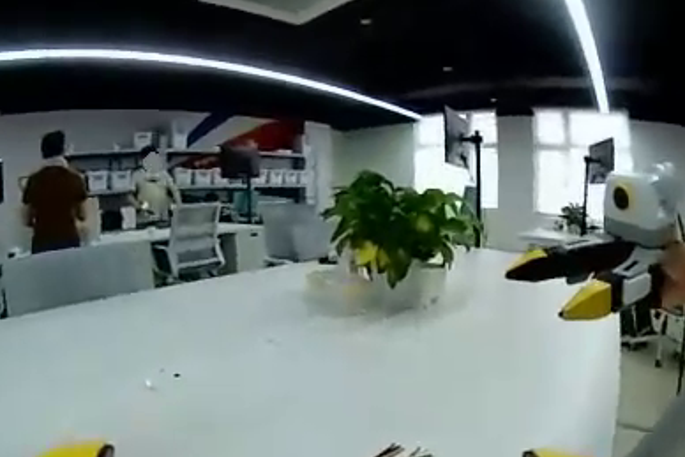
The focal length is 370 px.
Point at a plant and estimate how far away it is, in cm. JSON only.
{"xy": [392, 228], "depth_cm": 83.0}
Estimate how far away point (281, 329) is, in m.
0.772
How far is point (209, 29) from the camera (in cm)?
312.3
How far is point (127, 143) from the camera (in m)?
5.004
